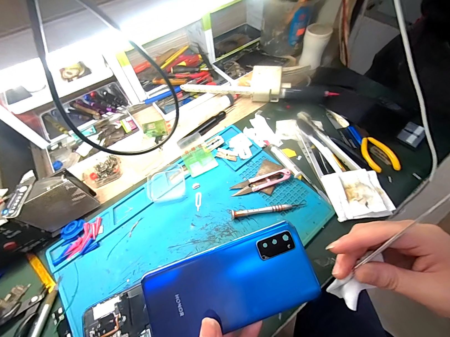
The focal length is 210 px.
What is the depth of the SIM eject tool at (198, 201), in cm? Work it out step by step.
Edge pixels: (198, 192), (197, 211)
Physical size parallel to the image plane ≈ 3.3 cm
Size in the image = √((198 - 197)² + (211 - 192)²) = 19 px
Distance from the camera = focal length · physical size / size in the image = 210 · 3.3 / 19 = 36.5 cm
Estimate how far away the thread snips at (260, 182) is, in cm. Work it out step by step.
Edge pixels: (230, 189), (290, 171)
Physical size parallel to the image plane ≈ 10.6 cm
Size in the image = √((290 - 230)² + (189 - 171)²) = 63 px
Distance from the camera = focal length · physical size / size in the image = 210 · 10.6 / 63 = 35.3 cm
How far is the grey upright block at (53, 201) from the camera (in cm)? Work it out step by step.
Edge pixels: (17, 220), (83, 182)
Physical size parallel to the image plane ≈ 11.5 cm
Size in the image = √((83 - 17)² + (220 - 182)²) = 76 px
Distance from the camera = focal length · physical size / size in the image = 210 · 11.5 / 76 = 31.8 cm
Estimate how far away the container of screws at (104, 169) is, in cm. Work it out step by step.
Edge pixels: (82, 180), (120, 163)
Physical size parallel to the image plane ≈ 7.8 cm
Size in the image = √((120 - 82)² + (180 - 163)²) = 42 px
Distance from the camera = focal length · physical size / size in the image = 210 · 7.8 / 42 = 39.0 cm
